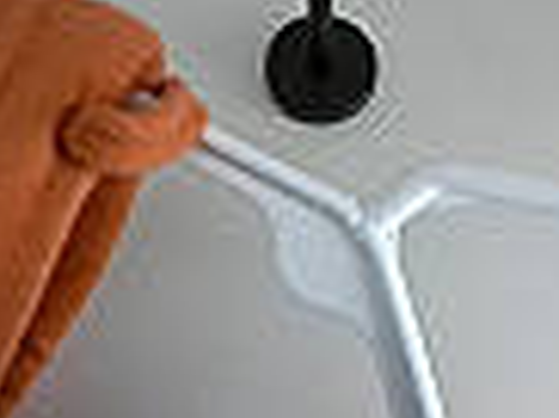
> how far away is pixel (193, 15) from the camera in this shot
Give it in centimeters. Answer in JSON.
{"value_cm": 24}
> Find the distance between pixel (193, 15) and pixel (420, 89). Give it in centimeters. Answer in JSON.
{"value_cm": 10}
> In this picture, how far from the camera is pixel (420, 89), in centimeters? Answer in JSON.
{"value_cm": 23}
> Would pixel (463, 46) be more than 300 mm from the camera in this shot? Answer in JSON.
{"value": false}
